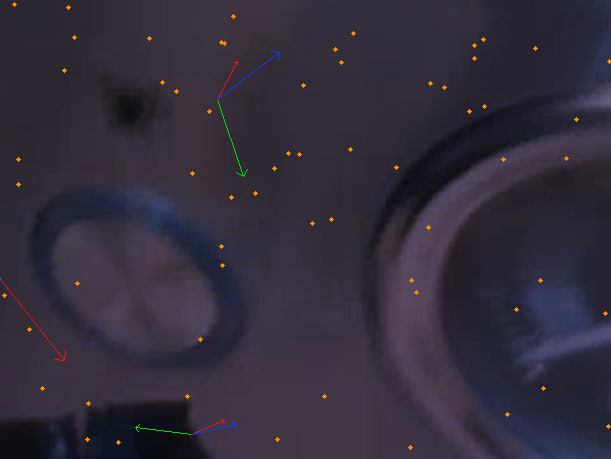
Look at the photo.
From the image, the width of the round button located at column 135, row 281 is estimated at 2.0cm.
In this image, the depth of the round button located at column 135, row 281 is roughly 13.9cm.
